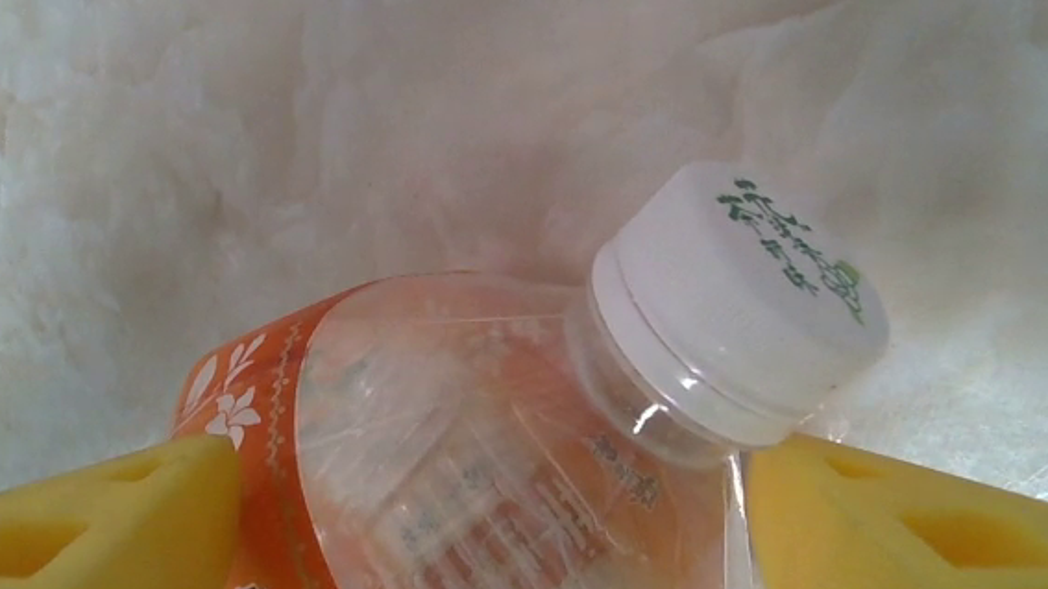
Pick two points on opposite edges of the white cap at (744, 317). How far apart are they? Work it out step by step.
Real size ≈ 3.0 cm
Opposite edges: (639, 212), (825, 398)
Size in the image = √((825 - 639)² + (398 - 212)²) = 263 px
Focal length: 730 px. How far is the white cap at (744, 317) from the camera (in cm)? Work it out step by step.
Depth = focal length · real size / size in the image = 730 · 3.0 / 263 = 8.3 cm
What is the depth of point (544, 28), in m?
0.142
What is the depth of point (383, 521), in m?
0.084
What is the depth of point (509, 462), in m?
0.089
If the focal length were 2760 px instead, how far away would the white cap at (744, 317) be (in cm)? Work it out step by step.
Depth = focal length · real size / size in the image = 2760 · 3.0 / 263 = 31.5 cm
